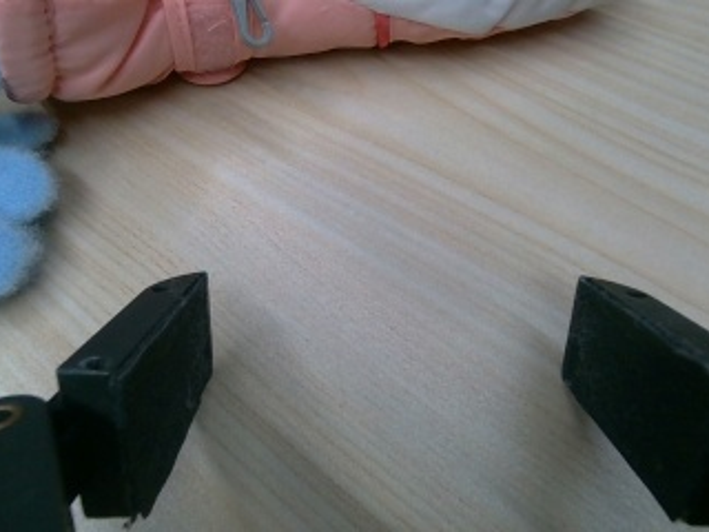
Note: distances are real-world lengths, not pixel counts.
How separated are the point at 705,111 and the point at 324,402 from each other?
14.3 cm

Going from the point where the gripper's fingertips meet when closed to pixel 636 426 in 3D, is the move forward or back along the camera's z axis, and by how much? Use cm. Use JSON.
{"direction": "back", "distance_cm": 3.8}

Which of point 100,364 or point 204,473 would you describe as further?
point 204,473

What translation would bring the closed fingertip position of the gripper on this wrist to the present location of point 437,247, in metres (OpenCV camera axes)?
(0.015, -0.011, 0.009)

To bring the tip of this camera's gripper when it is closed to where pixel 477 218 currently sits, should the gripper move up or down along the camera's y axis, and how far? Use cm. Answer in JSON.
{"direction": "up", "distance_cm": 1.9}

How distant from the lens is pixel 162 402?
68 mm

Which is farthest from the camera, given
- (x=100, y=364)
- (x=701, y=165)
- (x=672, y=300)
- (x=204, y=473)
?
(x=701, y=165)

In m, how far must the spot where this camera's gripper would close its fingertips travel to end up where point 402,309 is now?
0.007

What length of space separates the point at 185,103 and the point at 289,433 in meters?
0.10

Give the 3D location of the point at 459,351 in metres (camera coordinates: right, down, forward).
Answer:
(0.023, 0.019, 0.109)

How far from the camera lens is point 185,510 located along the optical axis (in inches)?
3.59

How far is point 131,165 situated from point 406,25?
8.8 centimetres

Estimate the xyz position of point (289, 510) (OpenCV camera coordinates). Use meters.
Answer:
(-0.013, 0.047, 0.092)

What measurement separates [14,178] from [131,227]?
0.090ft

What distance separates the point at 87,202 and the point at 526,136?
0.405ft

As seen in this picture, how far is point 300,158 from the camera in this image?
0.14 m

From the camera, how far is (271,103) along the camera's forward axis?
0.475 feet

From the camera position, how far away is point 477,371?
10.7cm

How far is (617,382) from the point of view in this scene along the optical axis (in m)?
0.08

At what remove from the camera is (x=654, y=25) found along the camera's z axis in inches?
6.58

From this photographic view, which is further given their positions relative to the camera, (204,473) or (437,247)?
(437,247)

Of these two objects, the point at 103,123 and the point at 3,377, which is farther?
the point at 103,123

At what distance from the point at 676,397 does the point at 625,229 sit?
7.0 cm

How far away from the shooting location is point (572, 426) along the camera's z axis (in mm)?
101

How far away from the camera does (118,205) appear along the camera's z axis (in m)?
0.12

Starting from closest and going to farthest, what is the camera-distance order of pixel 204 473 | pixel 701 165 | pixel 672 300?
pixel 204 473 < pixel 672 300 < pixel 701 165

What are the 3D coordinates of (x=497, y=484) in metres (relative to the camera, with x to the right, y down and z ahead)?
(0.028, 0.043, 0.095)
